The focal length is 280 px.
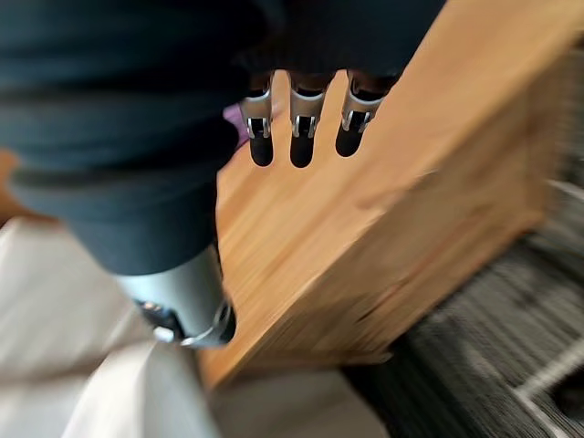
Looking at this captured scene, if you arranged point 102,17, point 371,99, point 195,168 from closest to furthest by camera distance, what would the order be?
point 102,17, point 195,168, point 371,99

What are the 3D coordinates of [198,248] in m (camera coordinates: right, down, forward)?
(-0.023, 0.005, 0.073)

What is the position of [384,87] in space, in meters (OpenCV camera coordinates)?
(0.037, -0.053, 0.102)

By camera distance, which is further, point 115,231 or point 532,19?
point 532,19

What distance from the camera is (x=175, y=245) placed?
2.68 inches

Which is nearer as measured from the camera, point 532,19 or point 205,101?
point 205,101

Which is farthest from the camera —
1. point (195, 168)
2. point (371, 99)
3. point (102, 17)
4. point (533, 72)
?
point (533, 72)

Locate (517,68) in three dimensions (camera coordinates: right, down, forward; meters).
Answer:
(0.171, -0.118, 0.199)

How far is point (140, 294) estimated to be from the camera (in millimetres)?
77

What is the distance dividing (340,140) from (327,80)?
4.2 centimetres

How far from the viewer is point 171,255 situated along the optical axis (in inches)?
2.74

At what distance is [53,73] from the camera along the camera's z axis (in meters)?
0.036

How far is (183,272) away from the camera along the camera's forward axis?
0.075m

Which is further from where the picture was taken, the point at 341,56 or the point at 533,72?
the point at 533,72

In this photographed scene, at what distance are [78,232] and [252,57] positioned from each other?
0.053 m

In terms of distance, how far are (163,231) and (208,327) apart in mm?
43

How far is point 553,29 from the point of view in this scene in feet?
0.618

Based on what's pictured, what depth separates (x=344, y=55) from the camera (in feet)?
0.208

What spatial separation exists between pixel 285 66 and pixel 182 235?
47mm

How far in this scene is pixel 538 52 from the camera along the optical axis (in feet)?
0.635

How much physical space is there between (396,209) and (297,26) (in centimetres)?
21.5

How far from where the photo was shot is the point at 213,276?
8.4 centimetres

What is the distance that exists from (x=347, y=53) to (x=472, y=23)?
0.255 metres
